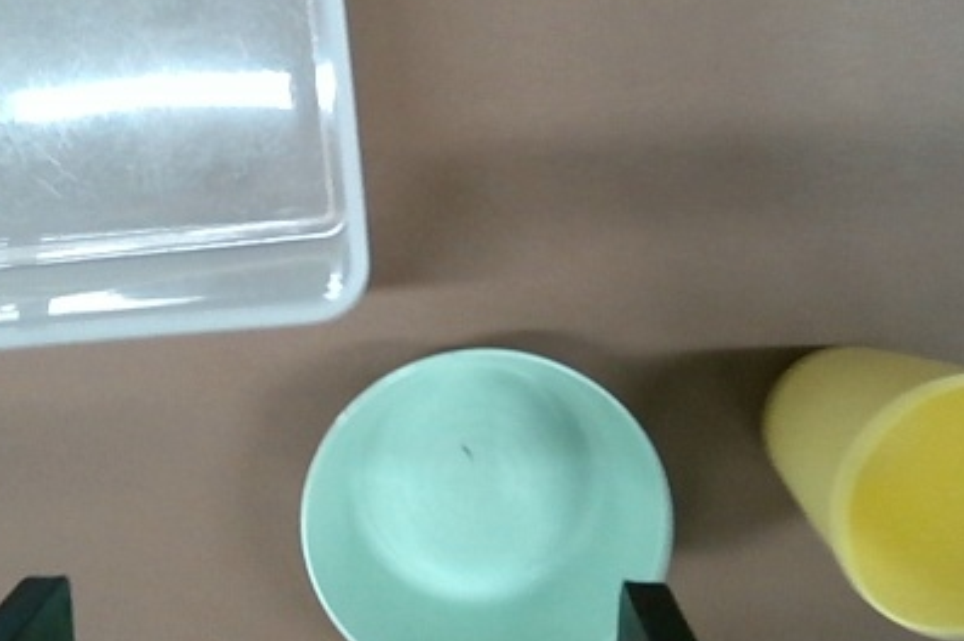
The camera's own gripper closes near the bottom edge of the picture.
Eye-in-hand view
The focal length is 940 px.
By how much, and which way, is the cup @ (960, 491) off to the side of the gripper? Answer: 8 in to the right
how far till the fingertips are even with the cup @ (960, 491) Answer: about 6 in
